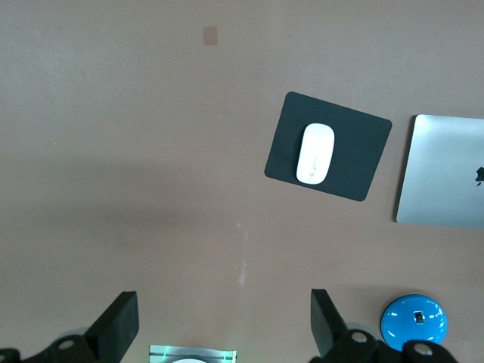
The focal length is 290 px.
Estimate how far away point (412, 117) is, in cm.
54.0
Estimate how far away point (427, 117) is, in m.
0.53
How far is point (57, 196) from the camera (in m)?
0.57
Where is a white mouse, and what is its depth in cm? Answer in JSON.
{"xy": [318, 138], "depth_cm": 52.5}
